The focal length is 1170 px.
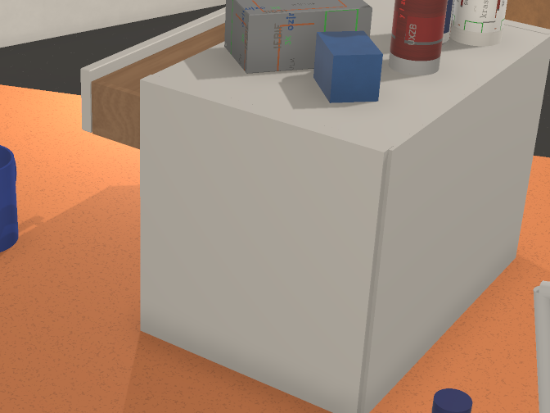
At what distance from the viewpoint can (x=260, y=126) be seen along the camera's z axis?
104.1 centimetres

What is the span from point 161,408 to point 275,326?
13.4 cm

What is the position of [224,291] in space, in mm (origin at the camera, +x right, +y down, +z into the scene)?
(-49, 83, 1141)

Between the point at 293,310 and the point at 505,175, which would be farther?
the point at 505,175

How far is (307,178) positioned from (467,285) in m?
0.323

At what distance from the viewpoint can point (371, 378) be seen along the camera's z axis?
3.620 feet

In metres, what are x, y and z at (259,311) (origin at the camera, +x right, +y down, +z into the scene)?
(-0.015, 0.101, 1.126)

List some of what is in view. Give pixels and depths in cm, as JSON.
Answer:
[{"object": "box", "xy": [286, 30], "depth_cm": 111.9}, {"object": "block", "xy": [347, 66], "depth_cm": 105.8}]

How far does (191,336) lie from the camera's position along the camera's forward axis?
1.190 meters

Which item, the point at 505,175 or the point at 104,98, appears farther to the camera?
the point at 505,175

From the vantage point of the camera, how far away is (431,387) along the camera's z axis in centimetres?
116.9

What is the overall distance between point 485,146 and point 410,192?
0.177 m

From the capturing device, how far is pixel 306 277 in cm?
107.8

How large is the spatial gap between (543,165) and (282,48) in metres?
0.645

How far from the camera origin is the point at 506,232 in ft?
4.412

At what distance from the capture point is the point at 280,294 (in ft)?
3.619

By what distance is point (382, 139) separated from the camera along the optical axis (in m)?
1.005
